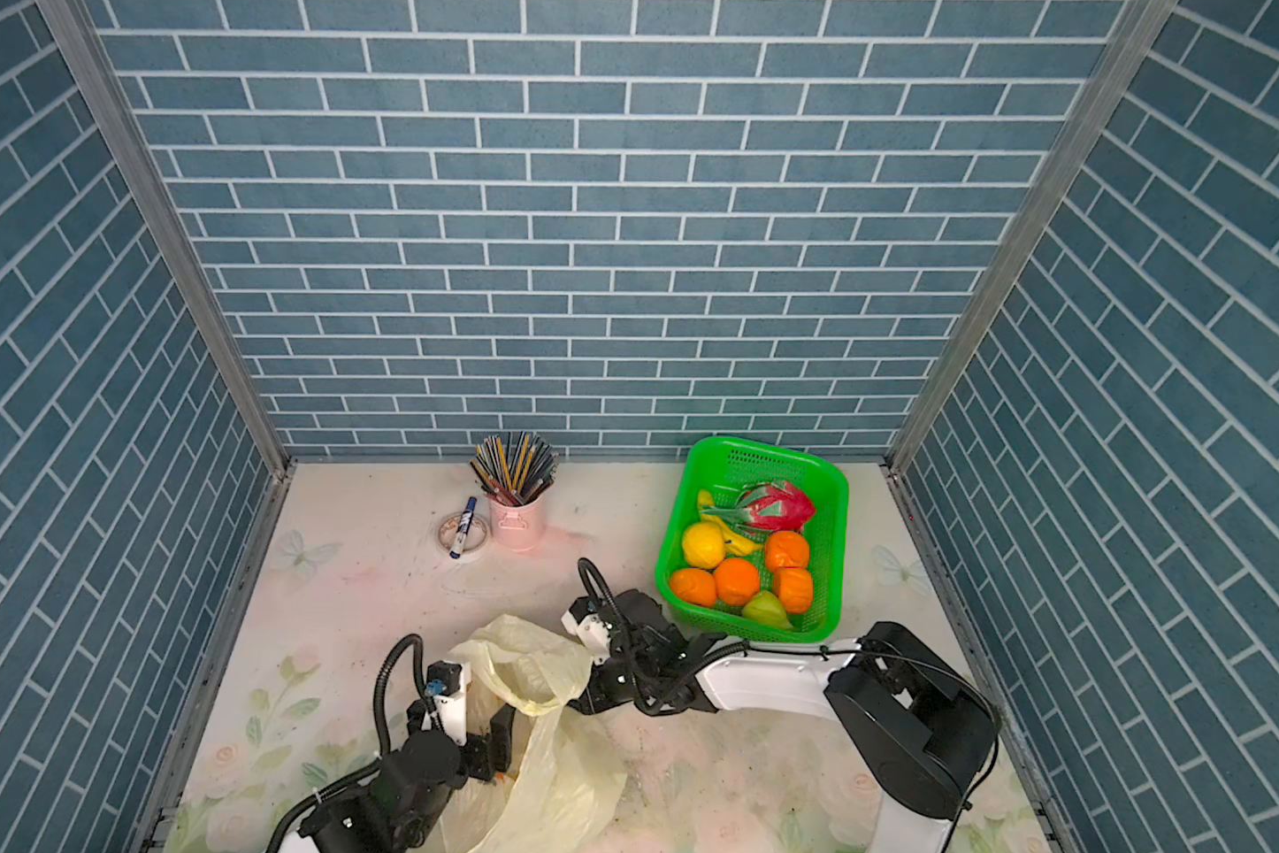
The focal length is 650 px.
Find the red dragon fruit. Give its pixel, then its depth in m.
(769, 506), 1.068 m
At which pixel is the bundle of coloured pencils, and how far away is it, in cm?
(516, 470), 105.6 cm
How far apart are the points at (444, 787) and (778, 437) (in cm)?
90.9
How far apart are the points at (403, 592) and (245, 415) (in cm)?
44.2
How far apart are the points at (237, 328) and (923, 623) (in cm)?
119.1
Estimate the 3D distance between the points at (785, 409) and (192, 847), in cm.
112.3
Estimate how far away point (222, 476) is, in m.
1.091
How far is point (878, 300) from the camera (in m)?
1.015
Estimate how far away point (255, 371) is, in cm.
111.2
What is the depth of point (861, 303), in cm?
102.4
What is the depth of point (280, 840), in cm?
57.5
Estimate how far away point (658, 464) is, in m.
1.253
